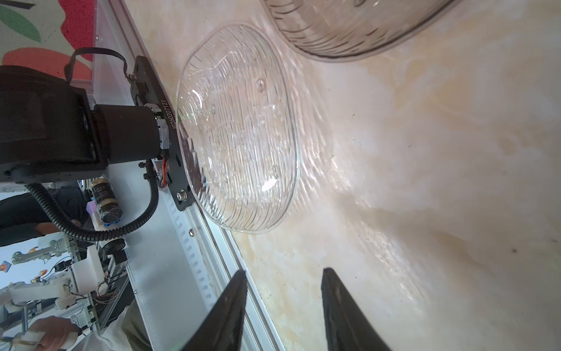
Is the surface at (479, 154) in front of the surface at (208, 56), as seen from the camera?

yes

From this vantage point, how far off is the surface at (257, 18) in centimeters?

about 14.4 centimetres

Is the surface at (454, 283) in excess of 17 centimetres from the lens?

no

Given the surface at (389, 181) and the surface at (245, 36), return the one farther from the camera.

the surface at (245, 36)

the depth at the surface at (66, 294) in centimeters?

about 65.4 centimetres

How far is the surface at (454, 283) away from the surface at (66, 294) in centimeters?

about 103.8 centimetres

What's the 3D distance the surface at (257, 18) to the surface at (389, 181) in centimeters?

about 13.9 centimetres

